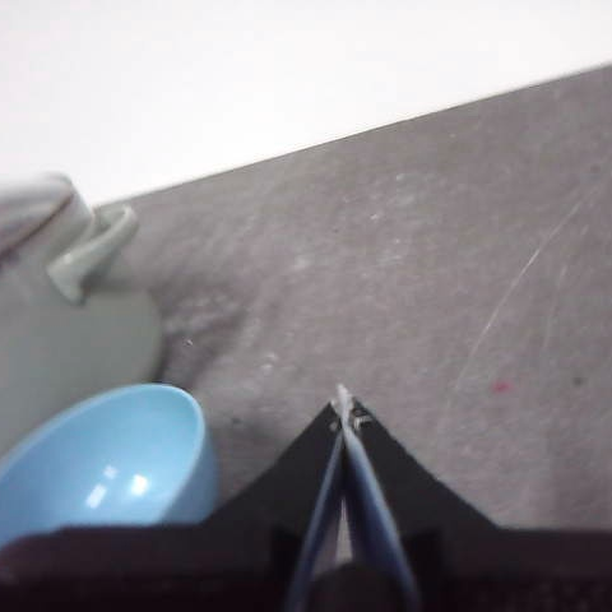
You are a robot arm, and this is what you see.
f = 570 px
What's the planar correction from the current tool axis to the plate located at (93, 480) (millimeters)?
135 left / 128 down
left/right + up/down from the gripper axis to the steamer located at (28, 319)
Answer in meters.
0.166 left / 0.045 down
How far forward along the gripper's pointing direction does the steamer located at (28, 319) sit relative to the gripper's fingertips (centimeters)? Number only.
16.5
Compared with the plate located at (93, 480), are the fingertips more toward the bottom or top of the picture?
top
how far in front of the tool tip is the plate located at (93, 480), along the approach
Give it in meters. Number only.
0.140
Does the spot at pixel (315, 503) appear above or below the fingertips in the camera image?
below
